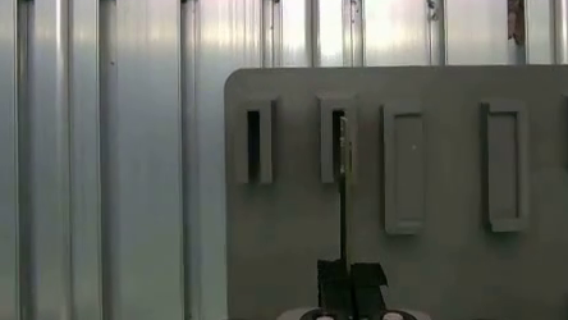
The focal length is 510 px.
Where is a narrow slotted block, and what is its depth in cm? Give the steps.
Pixel: (505, 158)
Edges: (504, 100), (507, 230)
Size in pixels = √((507 - 504)² + (230 - 100)²) = 130 px
True size ≈ 5.8 cm
Depth = focal length · true size / size in pixels = 510 · 5.8 / 130 = 22.8 cm
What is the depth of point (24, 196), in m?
0.245
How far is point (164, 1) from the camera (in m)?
0.246
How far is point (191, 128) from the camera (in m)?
0.246
